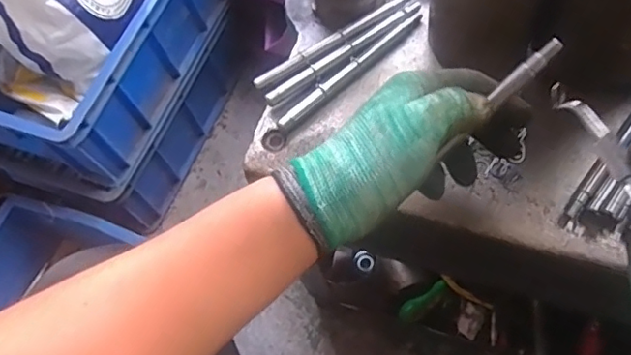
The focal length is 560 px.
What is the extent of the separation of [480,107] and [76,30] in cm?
63.0

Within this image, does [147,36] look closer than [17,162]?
Yes

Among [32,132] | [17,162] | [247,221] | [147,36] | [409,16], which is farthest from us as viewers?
[17,162]

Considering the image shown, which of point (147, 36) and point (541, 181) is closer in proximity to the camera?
point (541, 181)

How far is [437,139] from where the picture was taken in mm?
303

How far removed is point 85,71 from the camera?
0.814 metres

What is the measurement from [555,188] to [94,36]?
25.25 inches

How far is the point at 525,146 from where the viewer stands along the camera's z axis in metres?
0.429

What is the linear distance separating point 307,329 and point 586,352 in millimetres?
389

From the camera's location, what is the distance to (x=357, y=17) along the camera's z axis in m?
0.491

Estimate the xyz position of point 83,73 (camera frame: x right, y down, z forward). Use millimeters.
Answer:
(-314, -144, 815)

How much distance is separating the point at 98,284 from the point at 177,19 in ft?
2.016

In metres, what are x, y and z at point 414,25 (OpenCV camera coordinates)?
(0.091, -0.135, 0.493)

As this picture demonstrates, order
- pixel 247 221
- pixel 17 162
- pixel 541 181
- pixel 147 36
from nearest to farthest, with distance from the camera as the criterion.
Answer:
pixel 247 221 → pixel 541 181 → pixel 147 36 → pixel 17 162

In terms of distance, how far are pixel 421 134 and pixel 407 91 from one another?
36mm

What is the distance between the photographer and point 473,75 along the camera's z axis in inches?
13.50

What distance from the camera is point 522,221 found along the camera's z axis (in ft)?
1.337

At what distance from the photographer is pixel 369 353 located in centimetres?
80.2

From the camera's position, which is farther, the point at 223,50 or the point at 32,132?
the point at 223,50

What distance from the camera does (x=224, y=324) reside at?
0.327 m

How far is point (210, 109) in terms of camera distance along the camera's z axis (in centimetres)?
97.4

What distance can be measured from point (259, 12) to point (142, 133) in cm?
28.0

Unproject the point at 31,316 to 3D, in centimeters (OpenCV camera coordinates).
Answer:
(-15.0, 7.5, 31.7)
